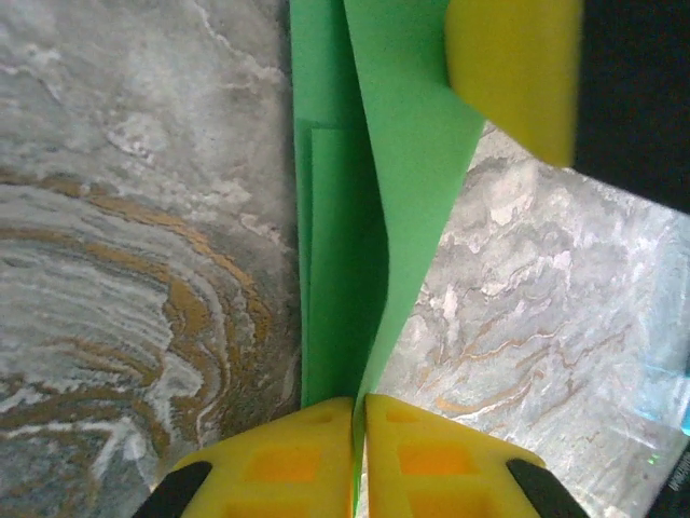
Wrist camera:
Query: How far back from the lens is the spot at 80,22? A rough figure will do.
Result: 5cm.
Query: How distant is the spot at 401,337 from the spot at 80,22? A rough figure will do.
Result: 8cm.
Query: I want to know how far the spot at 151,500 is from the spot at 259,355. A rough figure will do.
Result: 3cm.
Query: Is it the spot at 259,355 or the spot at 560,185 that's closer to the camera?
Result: The spot at 259,355.
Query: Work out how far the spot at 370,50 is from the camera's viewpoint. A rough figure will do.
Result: 7cm.
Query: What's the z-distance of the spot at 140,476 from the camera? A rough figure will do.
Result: 7cm.
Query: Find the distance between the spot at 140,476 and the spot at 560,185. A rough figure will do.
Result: 13cm.
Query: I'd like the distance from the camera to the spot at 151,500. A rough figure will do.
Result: 5cm.
